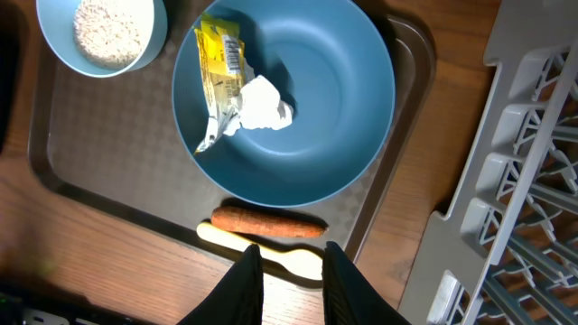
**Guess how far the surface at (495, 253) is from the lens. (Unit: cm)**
Close to 21 centimetres.

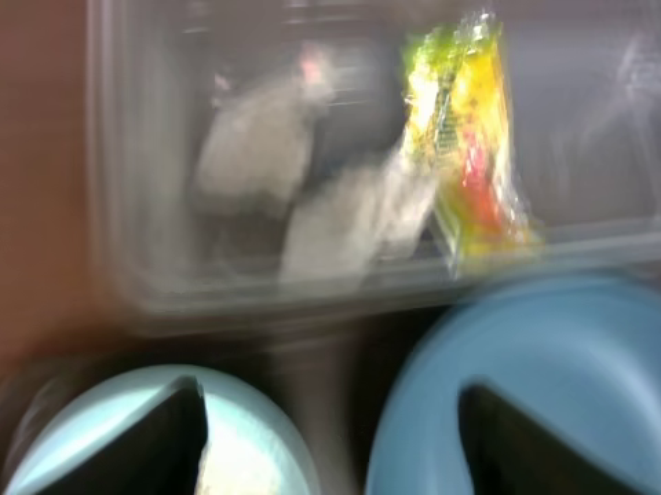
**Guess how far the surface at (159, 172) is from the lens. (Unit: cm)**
Close to 24 centimetres.

